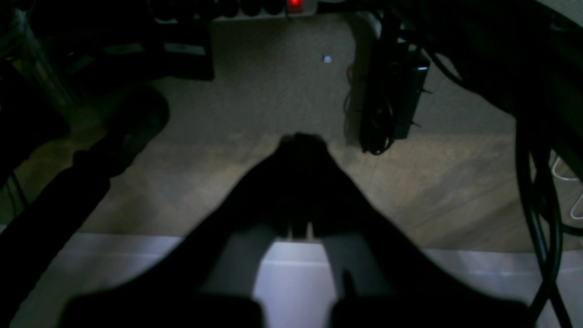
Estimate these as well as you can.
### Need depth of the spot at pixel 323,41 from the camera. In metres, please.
Roughly 0.578 metres.

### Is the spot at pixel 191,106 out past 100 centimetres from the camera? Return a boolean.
False

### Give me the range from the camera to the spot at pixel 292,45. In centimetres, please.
Roughly 58.7 centimetres.

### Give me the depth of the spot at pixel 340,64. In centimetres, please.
Roughly 61.4 centimetres.

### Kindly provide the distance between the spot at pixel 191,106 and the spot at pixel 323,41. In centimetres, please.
Roughly 40.2 centimetres.

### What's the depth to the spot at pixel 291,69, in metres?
Roughly 0.626 metres.

